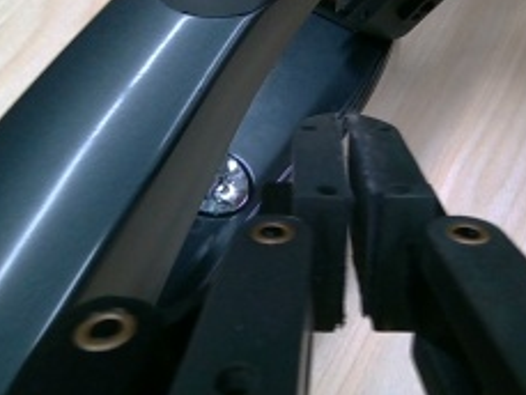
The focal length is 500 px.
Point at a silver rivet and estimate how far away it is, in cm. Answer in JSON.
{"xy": [226, 189], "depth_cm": 16.2}
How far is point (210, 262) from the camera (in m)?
0.148
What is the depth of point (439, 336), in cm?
7.2
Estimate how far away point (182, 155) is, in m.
0.096
